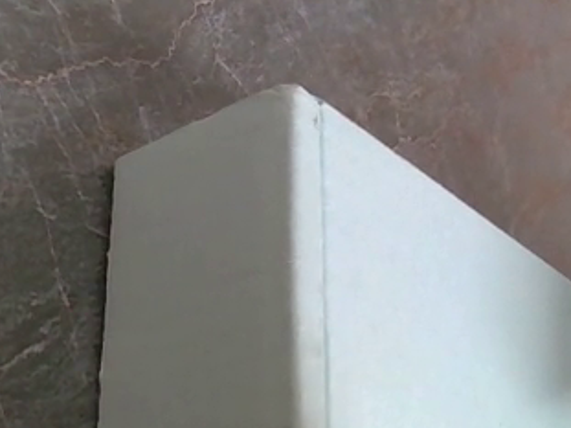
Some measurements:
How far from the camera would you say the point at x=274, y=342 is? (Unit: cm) I'd say 9.3 cm.
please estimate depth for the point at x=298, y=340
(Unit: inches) Roughly 3.6 in.
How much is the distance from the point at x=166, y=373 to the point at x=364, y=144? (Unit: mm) They're about 48 mm apart.
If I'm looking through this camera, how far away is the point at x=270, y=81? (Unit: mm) Looks like 182 mm.
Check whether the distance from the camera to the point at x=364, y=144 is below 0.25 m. Yep.
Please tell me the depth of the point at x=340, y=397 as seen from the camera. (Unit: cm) Roughly 9.5 cm.
